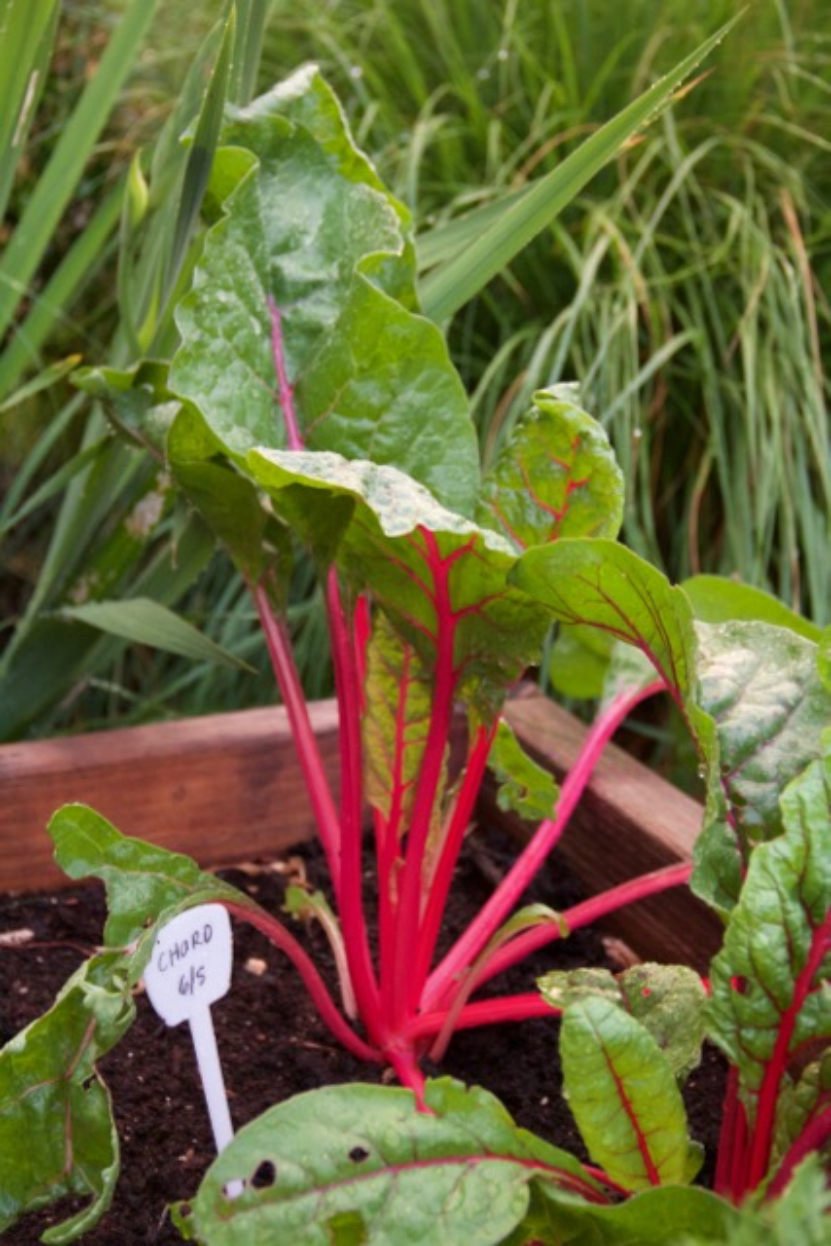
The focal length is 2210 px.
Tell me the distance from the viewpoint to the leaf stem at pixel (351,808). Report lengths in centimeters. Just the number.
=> 88.8
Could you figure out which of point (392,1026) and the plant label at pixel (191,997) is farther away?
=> point (392,1026)
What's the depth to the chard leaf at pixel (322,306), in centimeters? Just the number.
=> 90.4
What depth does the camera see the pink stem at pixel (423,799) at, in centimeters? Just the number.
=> 87.7
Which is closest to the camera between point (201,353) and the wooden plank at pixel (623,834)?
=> point (201,353)
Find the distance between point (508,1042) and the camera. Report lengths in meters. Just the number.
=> 0.928
